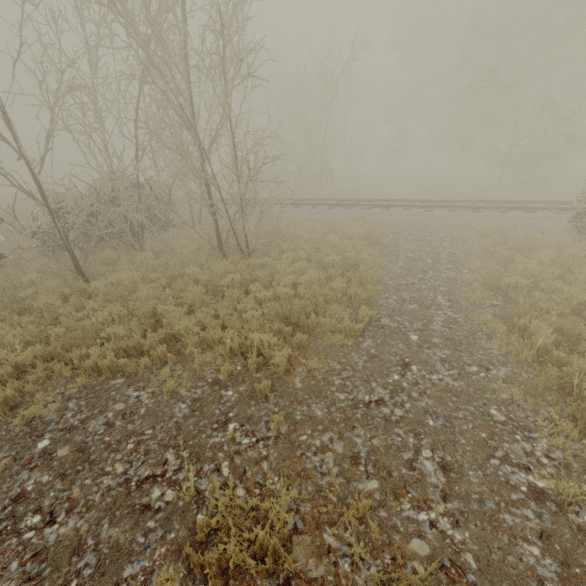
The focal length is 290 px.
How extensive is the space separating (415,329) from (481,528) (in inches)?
158

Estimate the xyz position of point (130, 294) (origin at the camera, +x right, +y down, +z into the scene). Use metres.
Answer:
(-5.17, 0.04, 9.33)

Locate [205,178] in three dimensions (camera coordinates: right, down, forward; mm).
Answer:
(-3075, -4041, 10305)

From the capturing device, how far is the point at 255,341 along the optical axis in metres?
5.90

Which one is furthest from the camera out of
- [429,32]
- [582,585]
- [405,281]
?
[429,32]

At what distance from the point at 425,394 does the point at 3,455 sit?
22.4 ft

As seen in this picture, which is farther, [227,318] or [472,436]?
[227,318]

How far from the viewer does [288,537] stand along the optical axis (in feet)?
10.9

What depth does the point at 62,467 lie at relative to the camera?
4.28 m

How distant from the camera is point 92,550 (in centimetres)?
335

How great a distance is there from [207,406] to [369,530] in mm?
3067

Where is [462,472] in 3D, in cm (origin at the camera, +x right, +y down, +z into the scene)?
(224, 236, 387)

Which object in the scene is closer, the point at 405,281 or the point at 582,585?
the point at 582,585

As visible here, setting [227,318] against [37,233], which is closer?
[227,318]

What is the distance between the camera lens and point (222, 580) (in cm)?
304

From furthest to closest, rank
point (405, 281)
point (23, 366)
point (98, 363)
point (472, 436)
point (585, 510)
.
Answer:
point (405, 281)
point (23, 366)
point (98, 363)
point (472, 436)
point (585, 510)

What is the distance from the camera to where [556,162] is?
1891 cm

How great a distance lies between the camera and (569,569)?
2.95m

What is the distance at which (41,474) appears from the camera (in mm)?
4203

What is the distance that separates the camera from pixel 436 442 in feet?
14.0
